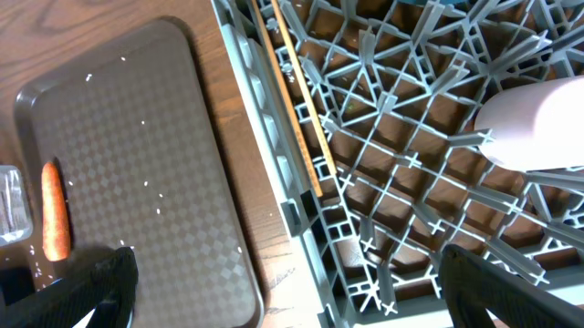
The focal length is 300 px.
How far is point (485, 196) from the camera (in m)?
0.239
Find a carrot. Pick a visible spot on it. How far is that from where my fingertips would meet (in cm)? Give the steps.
Where the fingertips would meet: at (288, 271), depth ≈ 9.5 cm
Carrot: at (56, 221), depth ≈ 40.6 cm
Ahead = object depth - fingertip depth = 40.6 - 9.5 = 31.1 cm
Right of the fingertips ≈ -32.2 cm
Down from the fingertips ≈ 4.8 cm
Distance = √(ahead² + right² + down²) = √(31.1² + (-32.2)² + 4.8²) = 45.0 cm
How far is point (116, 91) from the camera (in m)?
0.396
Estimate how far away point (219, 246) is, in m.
0.366
